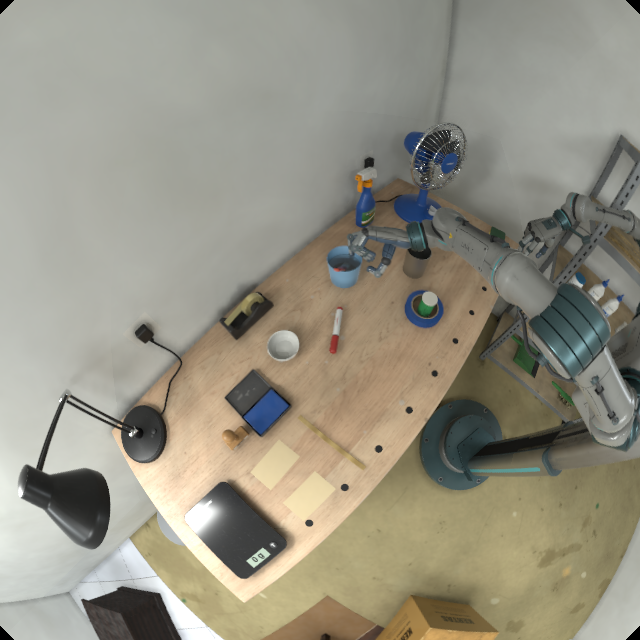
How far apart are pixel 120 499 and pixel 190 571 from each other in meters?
0.724

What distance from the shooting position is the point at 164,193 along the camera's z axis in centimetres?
40.7

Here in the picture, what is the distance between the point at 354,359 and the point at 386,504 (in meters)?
1.053

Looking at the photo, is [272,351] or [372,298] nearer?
[272,351]

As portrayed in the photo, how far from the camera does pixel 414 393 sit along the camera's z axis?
617 mm

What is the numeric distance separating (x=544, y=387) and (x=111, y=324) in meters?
2.143

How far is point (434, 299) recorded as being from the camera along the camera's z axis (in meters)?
0.664

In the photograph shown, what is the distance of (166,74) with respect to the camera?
250 millimetres

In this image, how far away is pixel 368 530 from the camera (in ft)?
3.605

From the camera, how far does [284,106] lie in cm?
46.6

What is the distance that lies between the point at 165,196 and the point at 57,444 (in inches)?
28.77

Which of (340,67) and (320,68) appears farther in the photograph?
(340,67)

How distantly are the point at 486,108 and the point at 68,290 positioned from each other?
63.70 inches

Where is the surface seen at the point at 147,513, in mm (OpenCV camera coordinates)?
(-1034, 1160, 1061)

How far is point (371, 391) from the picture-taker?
62.9 centimetres

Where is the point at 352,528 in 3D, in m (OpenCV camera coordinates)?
(0.173, 1.112, 1.112)

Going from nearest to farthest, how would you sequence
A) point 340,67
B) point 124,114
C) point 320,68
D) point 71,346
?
point 124,114 → point 71,346 → point 320,68 → point 340,67

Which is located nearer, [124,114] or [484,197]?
[124,114]

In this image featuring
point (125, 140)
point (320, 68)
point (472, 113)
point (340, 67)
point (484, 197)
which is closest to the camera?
point (125, 140)

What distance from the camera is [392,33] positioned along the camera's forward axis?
1.507ft

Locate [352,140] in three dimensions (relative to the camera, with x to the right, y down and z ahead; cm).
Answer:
(10.3, -56.8, 70.8)

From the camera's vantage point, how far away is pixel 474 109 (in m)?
0.835

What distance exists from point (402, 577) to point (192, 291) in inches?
66.99
